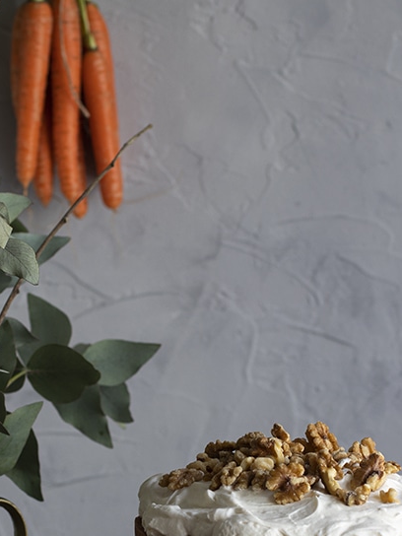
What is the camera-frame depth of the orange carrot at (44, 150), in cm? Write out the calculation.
Edge pixels: (47, 95), (43, 205)
Real size parallel to the image plane ≈ 10.2 cm
Size in pixels = sqrt((47 - 43)^2 + (205 - 95)^2) = 110 px
Focal length ≈ 2380 px
Depth = focal length * real size / size in pixels = 2380 * 10.2 / 110 = 220.7 cm
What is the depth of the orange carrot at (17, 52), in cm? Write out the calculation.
Edge pixels: (19, 7), (14, 109)
Real size parallel to the image plane ≈ 9.2 cm
Size in pixels = sqrt((19 - 14)^2 + (109 - 7)^2) = 102 px
Depth = focal length * real size / size in pixels = 2380 * 9.2 / 102 = 214.7 cm
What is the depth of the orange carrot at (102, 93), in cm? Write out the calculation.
Edge pixels: (90, 1), (110, 209)
Real size parallel to the image plane ≈ 18.9 cm
Size in pixels = sqrt((110 - 90)^2 + (209 - 1)^2) = 209 px
Depth = focal length * real size / size in pixels = 2380 * 18.9 / 209 = 215.2 cm
